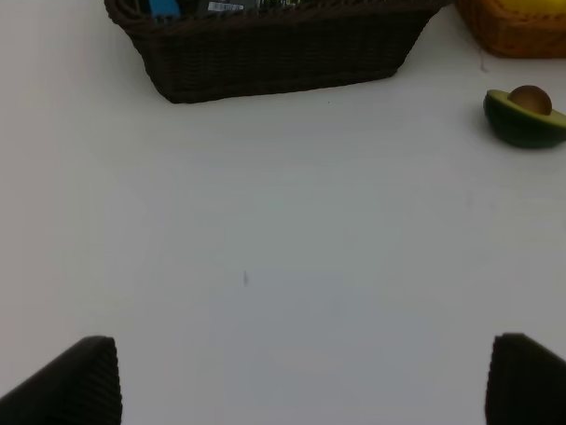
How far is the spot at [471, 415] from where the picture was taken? ~38 centimetres
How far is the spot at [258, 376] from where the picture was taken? ~38 centimetres
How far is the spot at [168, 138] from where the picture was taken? ~51 centimetres
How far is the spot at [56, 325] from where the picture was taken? ~40 centimetres
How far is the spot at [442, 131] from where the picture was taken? ~54 centimetres
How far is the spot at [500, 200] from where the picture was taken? ~49 centimetres
